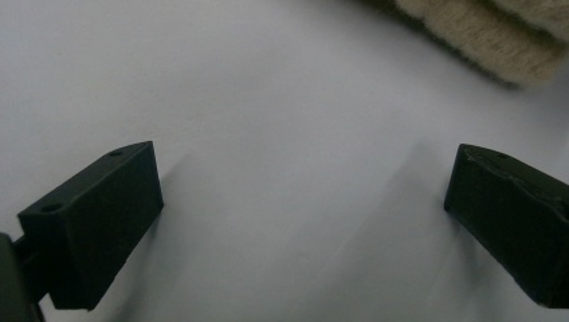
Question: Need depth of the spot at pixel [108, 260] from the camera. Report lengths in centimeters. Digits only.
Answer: 6.2

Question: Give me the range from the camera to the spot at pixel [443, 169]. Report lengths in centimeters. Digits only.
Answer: 10.2

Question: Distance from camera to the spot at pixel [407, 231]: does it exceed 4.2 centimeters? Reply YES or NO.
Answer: YES.

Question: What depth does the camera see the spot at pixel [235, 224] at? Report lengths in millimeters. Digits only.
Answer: 92

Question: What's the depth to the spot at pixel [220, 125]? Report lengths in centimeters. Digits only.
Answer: 10.7

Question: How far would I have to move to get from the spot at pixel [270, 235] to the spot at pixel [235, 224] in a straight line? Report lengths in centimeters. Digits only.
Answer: 1.2

